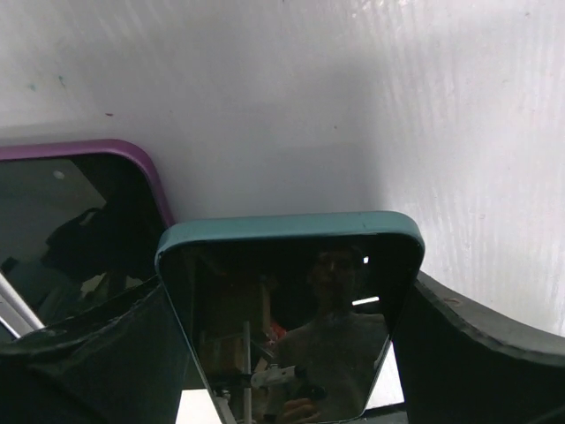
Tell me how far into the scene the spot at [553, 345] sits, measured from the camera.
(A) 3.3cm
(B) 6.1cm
(B) 6.1cm
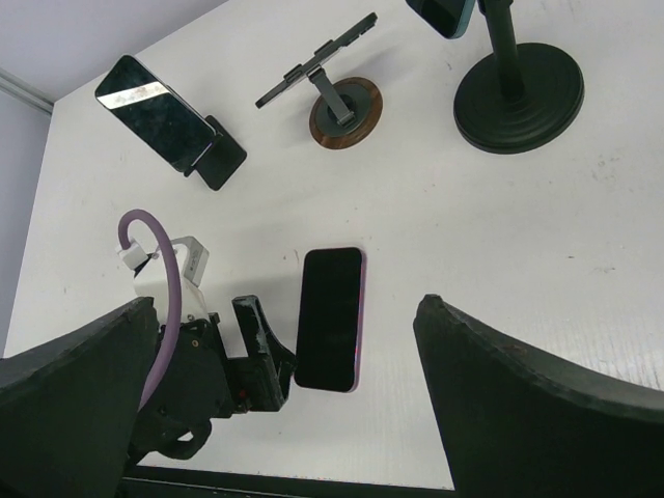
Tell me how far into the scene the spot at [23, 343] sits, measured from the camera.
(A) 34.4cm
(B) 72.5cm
(B) 72.5cm
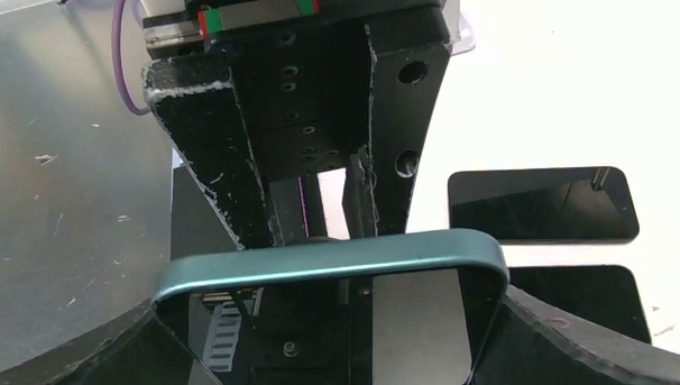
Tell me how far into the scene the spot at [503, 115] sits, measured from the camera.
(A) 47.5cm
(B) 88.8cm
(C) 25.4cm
(A) 47.5cm
